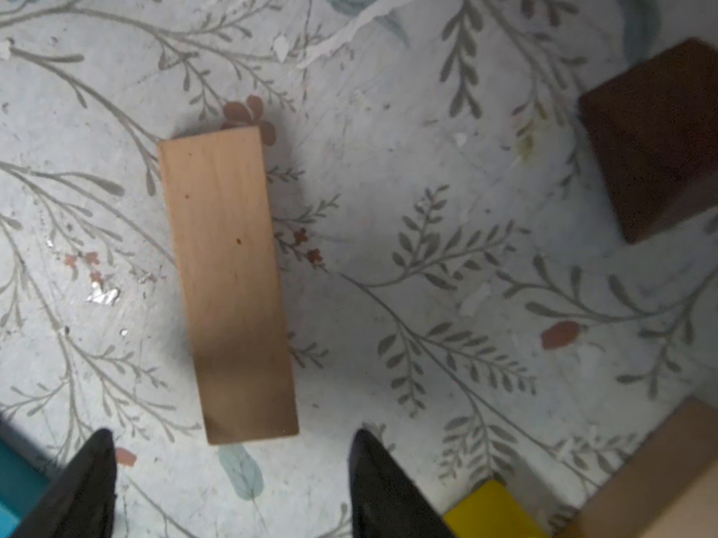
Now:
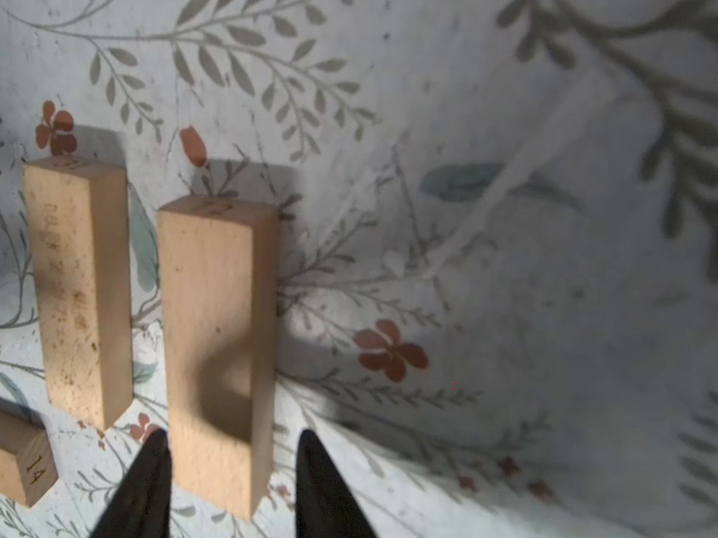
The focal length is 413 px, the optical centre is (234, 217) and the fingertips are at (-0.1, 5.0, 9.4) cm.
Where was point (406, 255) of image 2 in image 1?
[292, 44]
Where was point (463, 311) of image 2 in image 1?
[314, 103]
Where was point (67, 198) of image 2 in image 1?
out of view
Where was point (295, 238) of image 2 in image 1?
out of view
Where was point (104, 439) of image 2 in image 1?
out of view
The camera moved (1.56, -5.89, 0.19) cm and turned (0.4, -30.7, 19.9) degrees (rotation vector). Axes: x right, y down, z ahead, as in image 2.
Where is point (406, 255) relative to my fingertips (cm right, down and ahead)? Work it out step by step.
Match in image 1: (292, 44)
Lens distortion: small
Corrected for the turn = (292, 44) rotated by (-0.4, 30.7, -19.9) degrees = (472, -43)
Parallax in y = -43 - 255 = -298 px
Pixels from centre = -43 - 217 = -260 px
Depth = (focal length * move down - pixels from centre * move ahead) / parallax = (413 * (-5.89) - (-260) * 0.19) / (-298) = (-2432.57 - (-49.4)) / (-298) = -2383.17 / (-298) = 8.0 cm
Right of the camera = (x - centre x) * depth / focal length = (406 - 234) * 8.0 / 413 = 3.3 cm
Down from the camera = (y - centre y) * depth / focal length = (255 - 217) * 8.0 / 413 = 0.7 cm
From the fingertips = (right, down, depth) - fingertips = (3.3, 0.7, 8.0) - (-0.1, 5.0, 9.4) = (3.4, -4.3, -1.4) cm
Is that point where the fingertips would close? no
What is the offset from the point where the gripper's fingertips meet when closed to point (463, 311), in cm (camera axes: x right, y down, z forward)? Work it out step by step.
Match in image 1: (314, 103)
Lens distortion: small
Corrected for the turn = (314, 103) rotated by (-0.4, 30.7, -19.9) degrees = (530, 5)
Parallax in y = 5 - 311 = -306 px
Pixels from centre = 5 - 217 = -212 px
Depth = (focal length * move down - pixels from centre * move ahead) / parallax = (413 * (-5.89) - (-212) * 0.19) / (-306) = (-2432.57 - (-40.28)) / (-306) = -2392.29 / (-306) = 7.8 cm
Right of the camera = (x - centre x) * depth / focal length = (463 - 234) * 7.8 / 413 = 4.3 cm
Down from the camera = (y - centre y) * depth / focal length = (311 - 217) * 7.8 / 413 = 1.8 cm
From the fingertips = (right, down, depth) - fingertips = (4.3, 1.8, 7.8) - (-0.1, 5.0, 9.4) = (4.4, -3.2, -1.6) cm
Is that point where the fingertips would close? no
